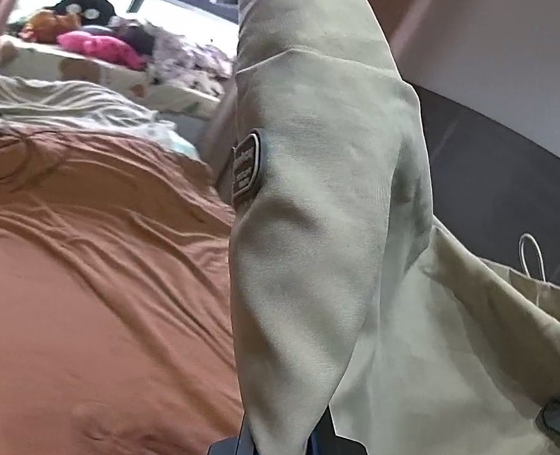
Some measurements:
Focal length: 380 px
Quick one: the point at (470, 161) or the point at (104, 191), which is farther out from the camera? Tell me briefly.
The point at (470, 161) is the farther one.
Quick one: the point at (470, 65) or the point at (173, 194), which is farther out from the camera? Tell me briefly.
The point at (470, 65) is the farther one.
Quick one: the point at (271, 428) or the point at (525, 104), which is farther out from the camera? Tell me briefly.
The point at (525, 104) is the farther one.
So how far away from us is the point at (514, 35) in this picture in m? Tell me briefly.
Roughly 1.36m.
